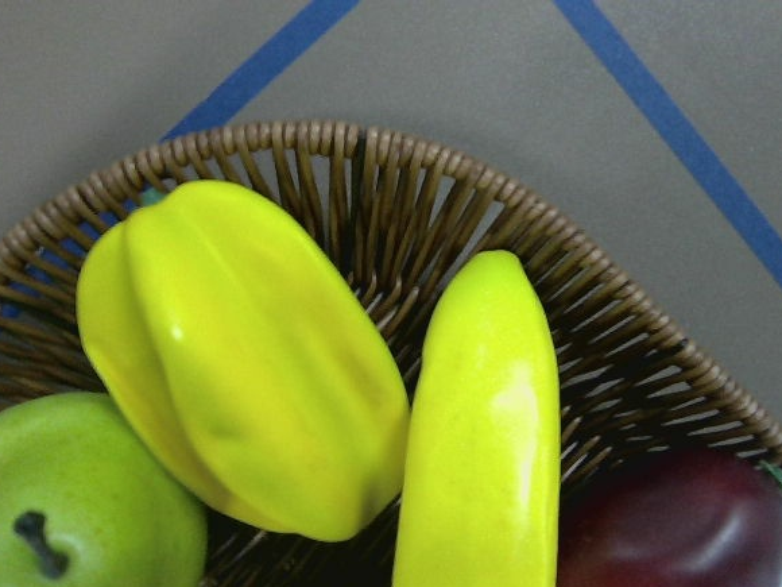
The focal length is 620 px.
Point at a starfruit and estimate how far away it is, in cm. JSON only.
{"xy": [231, 343], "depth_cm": 13.5}
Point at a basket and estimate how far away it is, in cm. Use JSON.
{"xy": [395, 205], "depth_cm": 18.3}
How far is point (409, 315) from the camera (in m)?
0.198
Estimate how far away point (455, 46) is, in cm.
20.8
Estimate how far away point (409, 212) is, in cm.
18.4
